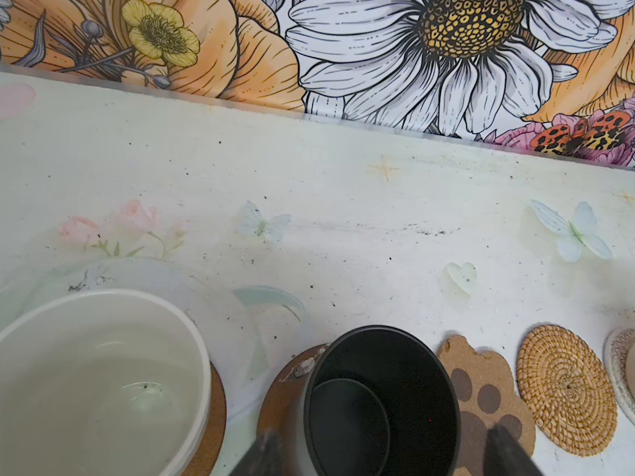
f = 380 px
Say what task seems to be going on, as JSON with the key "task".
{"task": "reaching for or handling a dark-lined cup on a table"}
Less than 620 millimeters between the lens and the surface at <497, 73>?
Yes
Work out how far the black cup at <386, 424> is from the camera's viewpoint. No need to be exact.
The black cup at <386, 424> appears at a camera distance of 267 millimeters.
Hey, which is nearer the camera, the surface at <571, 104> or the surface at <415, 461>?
Of the surface at <571, 104> and the surface at <415, 461>, the camera is closer to the surface at <415, 461>.
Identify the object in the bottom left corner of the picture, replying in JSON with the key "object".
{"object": "white bowl-like container"}
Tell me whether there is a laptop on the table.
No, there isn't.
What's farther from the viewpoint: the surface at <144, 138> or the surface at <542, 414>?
Of the surface at <144, 138> and the surface at <542, 414>, the one farther from the camera is the surface at <144, 138>.
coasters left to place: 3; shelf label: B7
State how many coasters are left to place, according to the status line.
3 coasters
